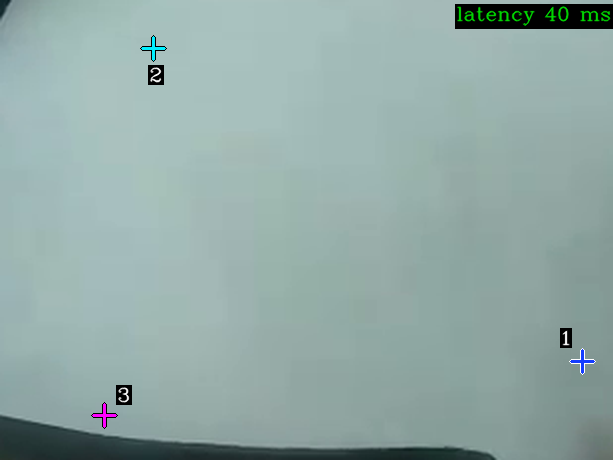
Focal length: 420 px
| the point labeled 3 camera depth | 613mm. |
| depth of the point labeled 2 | 807mm. |
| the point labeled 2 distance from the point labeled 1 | 982mm. |
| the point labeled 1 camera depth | 516mm. |
